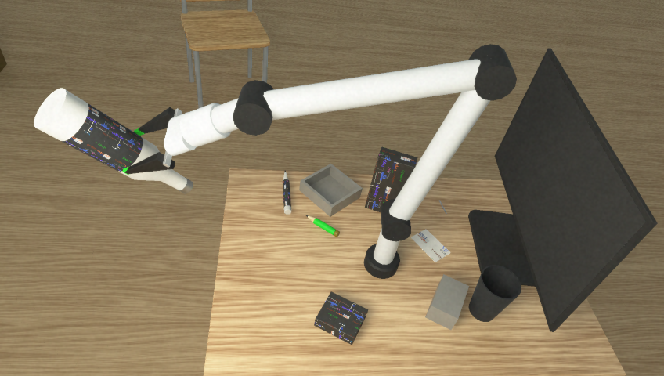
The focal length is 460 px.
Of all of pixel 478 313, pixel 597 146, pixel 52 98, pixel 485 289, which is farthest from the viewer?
pixel 478 313

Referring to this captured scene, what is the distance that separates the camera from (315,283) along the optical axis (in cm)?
99.1

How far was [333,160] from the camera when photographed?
8.545ft

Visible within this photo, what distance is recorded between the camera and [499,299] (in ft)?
2.94

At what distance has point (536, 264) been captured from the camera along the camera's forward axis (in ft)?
3.20

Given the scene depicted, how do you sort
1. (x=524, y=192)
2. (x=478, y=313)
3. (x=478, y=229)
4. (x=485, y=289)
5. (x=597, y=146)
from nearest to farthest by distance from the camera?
(x=597, y=146), (x=485, y=289), (x=478, y=313), (x=524, y=192), (x=478, y=229)

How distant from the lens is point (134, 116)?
8.730 ft

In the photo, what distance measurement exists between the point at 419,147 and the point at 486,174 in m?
0.42

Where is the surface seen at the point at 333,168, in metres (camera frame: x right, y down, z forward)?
(0.003, -0.053, 1.210)

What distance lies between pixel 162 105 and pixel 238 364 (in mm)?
2257

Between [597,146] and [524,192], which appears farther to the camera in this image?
[524,192]

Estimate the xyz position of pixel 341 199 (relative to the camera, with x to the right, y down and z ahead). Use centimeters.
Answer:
(2.4, 2.8, 113.2)

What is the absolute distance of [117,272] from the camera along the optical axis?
192.6 centimetres

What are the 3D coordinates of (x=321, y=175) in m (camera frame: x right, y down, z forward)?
(-0.028, -0.034, 1.205)

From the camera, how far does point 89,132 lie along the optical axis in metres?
0.75

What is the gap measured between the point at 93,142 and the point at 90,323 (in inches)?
50.09

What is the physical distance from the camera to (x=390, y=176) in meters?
1.08

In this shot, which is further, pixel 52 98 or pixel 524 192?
pixel 524 192

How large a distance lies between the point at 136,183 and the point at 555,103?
77.39 inches

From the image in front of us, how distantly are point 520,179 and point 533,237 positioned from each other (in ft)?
0.53

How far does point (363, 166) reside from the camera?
8.545 feet

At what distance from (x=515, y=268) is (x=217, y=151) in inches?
72.76

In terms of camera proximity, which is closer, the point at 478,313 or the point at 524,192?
the point at 478,313
